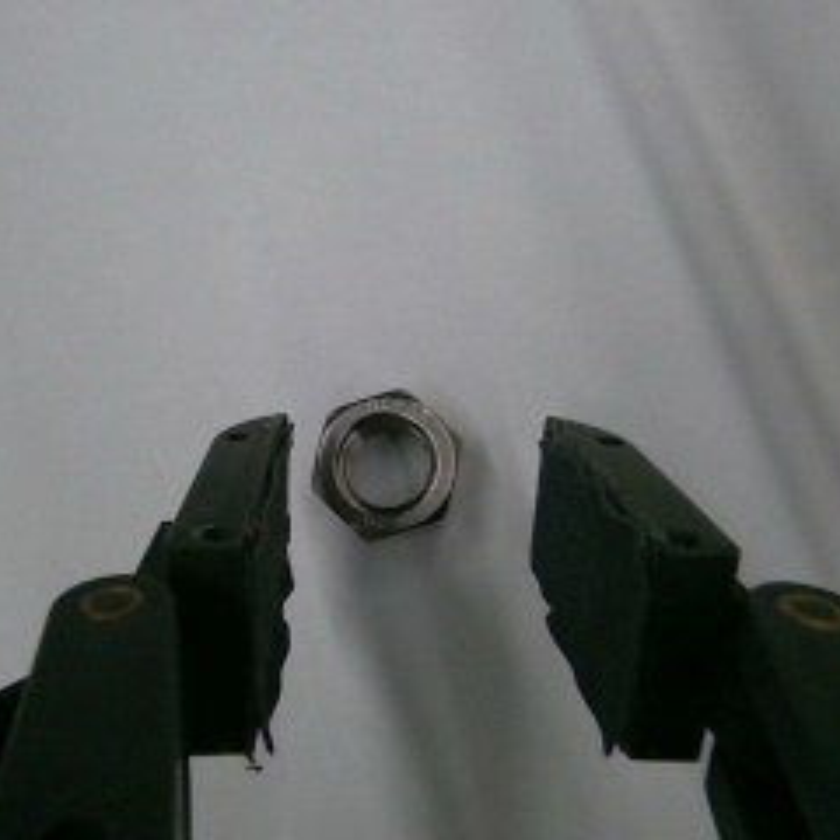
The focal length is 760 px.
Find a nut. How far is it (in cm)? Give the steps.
Pixel: (386, 411)
Edge pixels: (315, 456), (458, 474)
Apparent size = sqrt((458 - 315)**2 + (474 - 456)**2) = 144 px
True size ~ 2.2 cm
Depth = focal length * true size / apparent size = 760 * 2.2 / 144 = 11.6 cm
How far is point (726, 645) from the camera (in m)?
0.069
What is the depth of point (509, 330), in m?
0.129
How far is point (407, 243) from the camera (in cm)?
13.5
